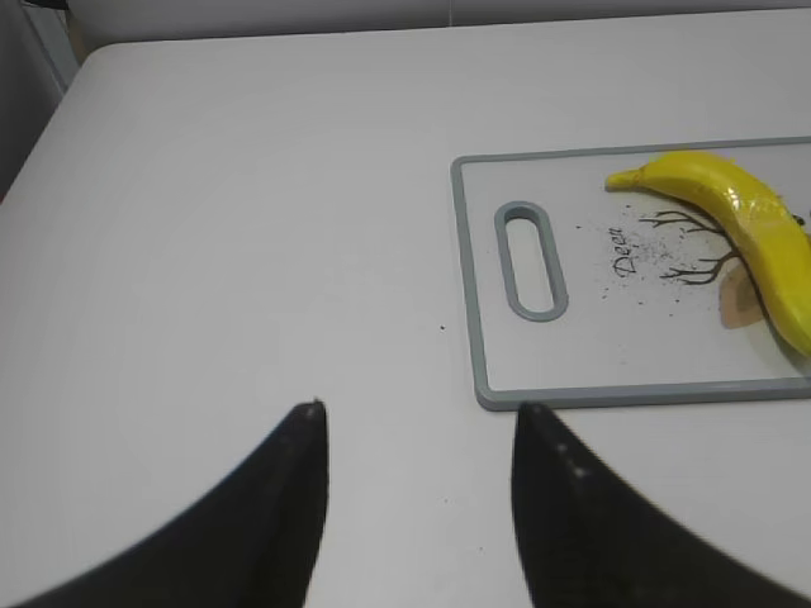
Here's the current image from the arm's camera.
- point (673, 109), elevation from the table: 0 mm
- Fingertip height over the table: 224 mm
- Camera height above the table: 338 mm
